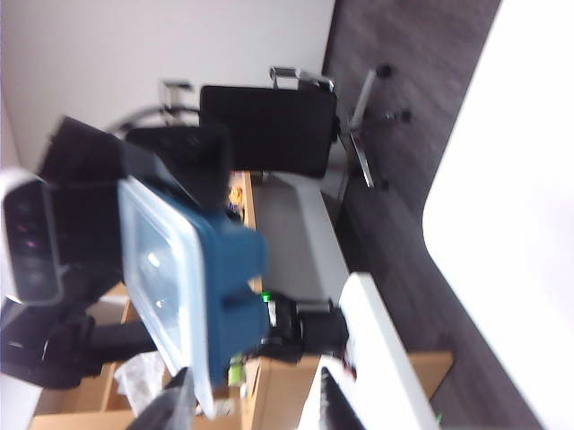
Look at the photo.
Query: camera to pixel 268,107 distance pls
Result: Around 189.9 centimeters
